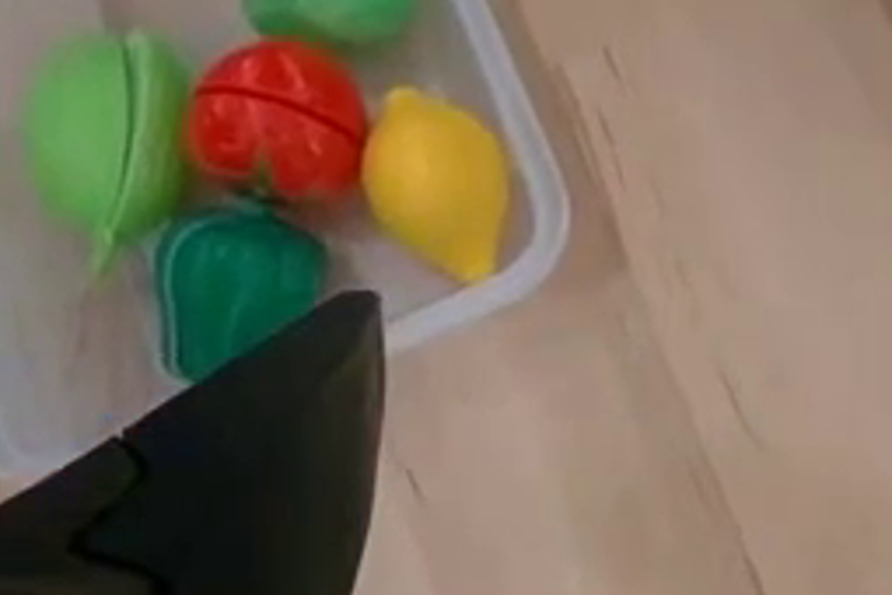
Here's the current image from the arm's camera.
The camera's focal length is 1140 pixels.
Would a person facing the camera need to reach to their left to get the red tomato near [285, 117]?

No

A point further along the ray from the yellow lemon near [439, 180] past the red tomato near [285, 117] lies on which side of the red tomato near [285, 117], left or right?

Left

